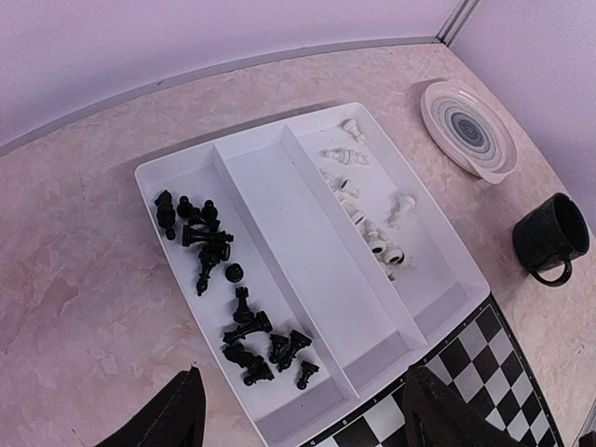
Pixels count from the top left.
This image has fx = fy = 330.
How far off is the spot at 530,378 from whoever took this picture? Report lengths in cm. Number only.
28.8
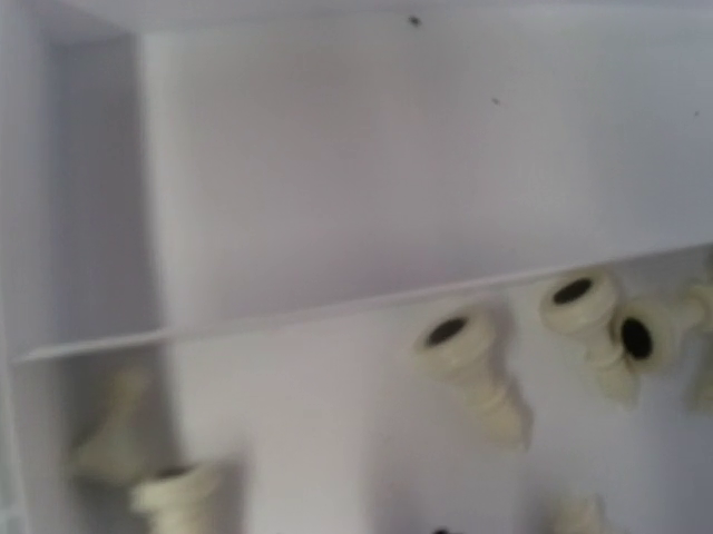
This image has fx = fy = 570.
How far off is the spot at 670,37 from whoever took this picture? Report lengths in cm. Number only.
15.8
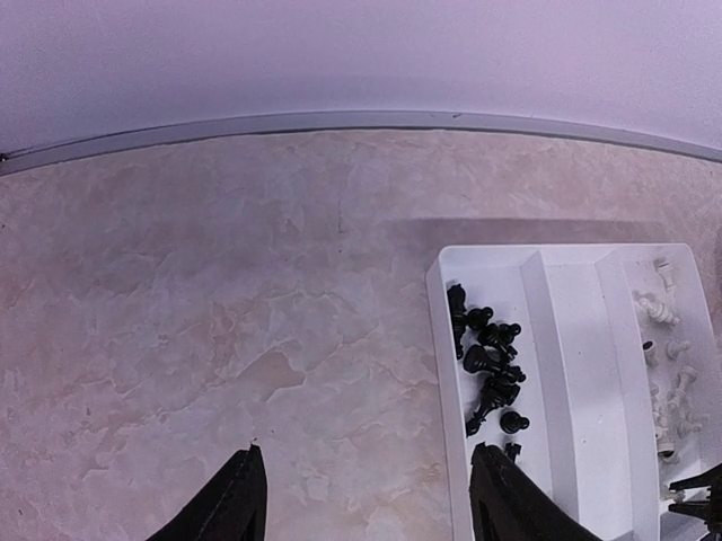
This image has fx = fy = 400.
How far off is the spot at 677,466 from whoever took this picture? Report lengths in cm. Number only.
24.6
